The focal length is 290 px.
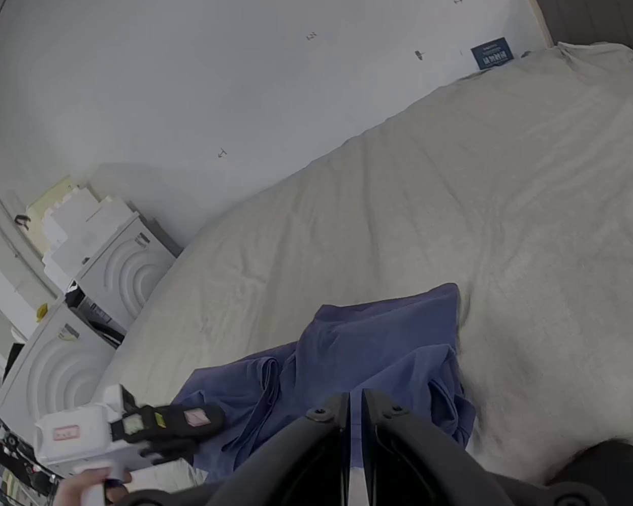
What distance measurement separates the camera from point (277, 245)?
656 mm

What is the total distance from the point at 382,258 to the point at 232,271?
435 millimetres

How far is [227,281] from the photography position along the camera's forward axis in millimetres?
687

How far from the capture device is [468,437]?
0.166 m

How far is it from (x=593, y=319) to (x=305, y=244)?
49.1 centimetres

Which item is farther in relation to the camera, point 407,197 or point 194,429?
point 407,197

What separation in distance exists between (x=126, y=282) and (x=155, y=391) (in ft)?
2.959

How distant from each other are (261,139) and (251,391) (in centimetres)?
116.4

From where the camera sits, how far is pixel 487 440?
6.45 inches

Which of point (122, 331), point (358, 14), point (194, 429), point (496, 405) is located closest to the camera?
point (496, 405)

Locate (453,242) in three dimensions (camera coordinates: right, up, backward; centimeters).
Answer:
(17.3, 1.4, -34.0)

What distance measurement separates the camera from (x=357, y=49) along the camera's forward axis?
98.6 centimetres

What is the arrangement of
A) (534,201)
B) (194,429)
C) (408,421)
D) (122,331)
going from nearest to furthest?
(408,421)
(194,429)
(534,201)
(122,331)

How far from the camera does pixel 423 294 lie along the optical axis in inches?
12.15

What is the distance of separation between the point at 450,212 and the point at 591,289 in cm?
23.0

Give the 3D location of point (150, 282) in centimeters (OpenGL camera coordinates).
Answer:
(-85.8, -13.9, -134.4)

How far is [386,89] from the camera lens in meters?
1.063

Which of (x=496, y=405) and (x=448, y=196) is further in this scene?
(x=448, y=196)

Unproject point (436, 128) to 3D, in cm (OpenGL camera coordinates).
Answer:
(29.6, 32.5, -65.5)

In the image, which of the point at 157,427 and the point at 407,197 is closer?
the point at 157,427

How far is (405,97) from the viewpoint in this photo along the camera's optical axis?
1070 mm

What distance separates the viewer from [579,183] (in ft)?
0.863

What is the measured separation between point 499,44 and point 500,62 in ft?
0.280
